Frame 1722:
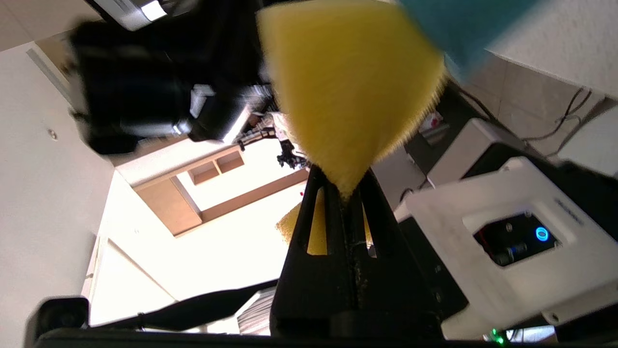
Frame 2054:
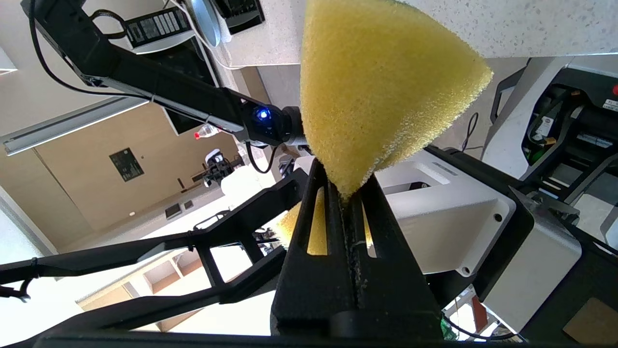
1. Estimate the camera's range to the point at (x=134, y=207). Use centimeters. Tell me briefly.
Roughly 416 centimetres.
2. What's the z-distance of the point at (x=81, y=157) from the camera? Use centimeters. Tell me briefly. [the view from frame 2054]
I'd say 368 centimetres.
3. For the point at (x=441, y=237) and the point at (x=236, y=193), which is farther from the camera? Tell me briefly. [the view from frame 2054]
The point at (x=236, y=193), it's more distant.
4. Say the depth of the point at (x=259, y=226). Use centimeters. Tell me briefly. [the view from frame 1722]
Maybe 448 centimetres.
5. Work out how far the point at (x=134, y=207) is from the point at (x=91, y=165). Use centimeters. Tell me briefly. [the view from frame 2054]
About 76 centimetres apart.
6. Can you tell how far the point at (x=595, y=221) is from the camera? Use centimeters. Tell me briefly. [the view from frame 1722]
The point at (x=595, y=221) sits about 37 centimetres away.
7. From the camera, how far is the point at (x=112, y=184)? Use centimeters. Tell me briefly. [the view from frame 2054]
The camera is 394 centimetres from the point at (x=112, y=184).
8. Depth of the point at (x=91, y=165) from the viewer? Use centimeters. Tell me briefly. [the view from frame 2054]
Close to 376 centimetres.
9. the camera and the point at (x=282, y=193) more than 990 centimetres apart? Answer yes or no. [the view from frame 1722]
no
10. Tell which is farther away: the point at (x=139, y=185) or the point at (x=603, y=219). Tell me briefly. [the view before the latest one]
The point at (x=139, y=185) is further away.
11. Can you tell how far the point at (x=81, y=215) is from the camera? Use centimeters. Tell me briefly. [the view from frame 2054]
The point at (x=81, y=215) sits about 385 centimetres away.
